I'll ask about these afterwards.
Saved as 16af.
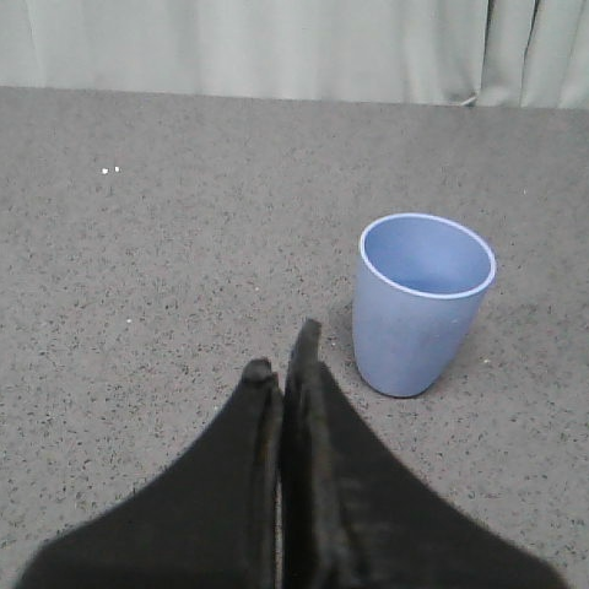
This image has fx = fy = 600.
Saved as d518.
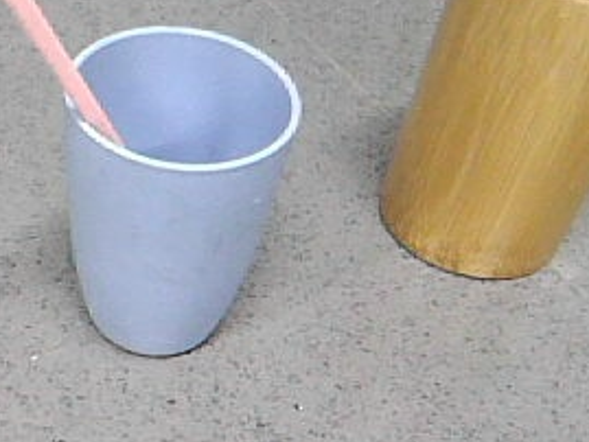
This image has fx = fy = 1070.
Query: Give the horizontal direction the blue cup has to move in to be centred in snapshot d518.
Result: right
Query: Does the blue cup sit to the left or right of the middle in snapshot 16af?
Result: right
